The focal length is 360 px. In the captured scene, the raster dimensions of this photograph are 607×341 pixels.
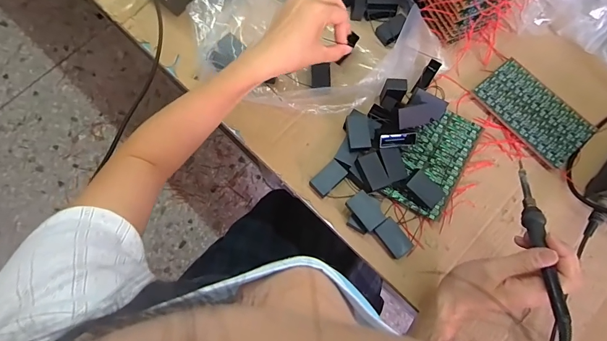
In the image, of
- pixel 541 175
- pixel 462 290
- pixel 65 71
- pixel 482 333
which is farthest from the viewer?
pixel 65 71

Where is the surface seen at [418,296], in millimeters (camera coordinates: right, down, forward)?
(150, 165, 468)

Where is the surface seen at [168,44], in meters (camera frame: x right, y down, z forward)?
(-0.216, -0.202, 0.573)

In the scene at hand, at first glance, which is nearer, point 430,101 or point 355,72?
point 430,101

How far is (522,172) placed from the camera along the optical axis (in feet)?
1.406

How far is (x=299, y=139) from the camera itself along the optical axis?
1.723ft

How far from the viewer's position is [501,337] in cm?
45.5

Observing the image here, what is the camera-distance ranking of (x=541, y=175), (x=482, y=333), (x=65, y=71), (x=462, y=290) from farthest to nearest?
1. (x=65, y=71)
2. (x=541, y=175)
3. (x=482, y=333)
4. (x=462, y=290)

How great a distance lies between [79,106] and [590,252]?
1.552 m

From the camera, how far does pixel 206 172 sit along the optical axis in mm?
1286

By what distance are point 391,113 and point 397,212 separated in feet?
0.441

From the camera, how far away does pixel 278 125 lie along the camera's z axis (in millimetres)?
531

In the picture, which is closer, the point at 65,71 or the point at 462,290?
the point at 462,290

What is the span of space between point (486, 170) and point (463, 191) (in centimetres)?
4.7

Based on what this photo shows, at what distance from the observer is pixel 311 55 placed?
431 millimetres

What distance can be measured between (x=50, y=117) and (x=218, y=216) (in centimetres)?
74.9

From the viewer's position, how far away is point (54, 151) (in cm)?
130.5

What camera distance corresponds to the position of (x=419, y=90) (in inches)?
19.70

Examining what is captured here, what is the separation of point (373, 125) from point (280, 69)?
15.2 centimetres

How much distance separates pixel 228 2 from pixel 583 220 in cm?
58.0

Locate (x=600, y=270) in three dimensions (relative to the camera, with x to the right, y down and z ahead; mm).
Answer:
(391, 132, 472)

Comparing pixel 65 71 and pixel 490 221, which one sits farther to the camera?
pixel 65 71

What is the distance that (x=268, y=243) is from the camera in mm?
657
